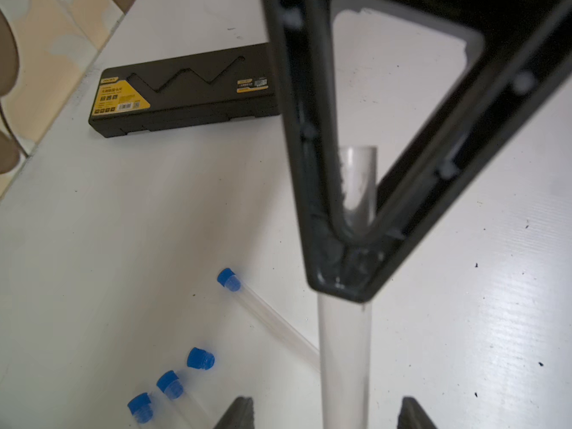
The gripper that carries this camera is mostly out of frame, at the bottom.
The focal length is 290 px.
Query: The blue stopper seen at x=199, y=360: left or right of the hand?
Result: left
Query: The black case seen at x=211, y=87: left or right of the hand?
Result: left
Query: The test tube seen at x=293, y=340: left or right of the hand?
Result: left
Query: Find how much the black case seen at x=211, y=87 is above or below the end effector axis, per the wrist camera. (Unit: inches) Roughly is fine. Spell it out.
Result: up by four inches
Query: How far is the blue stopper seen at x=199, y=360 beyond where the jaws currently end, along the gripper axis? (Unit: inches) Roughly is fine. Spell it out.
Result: five inches
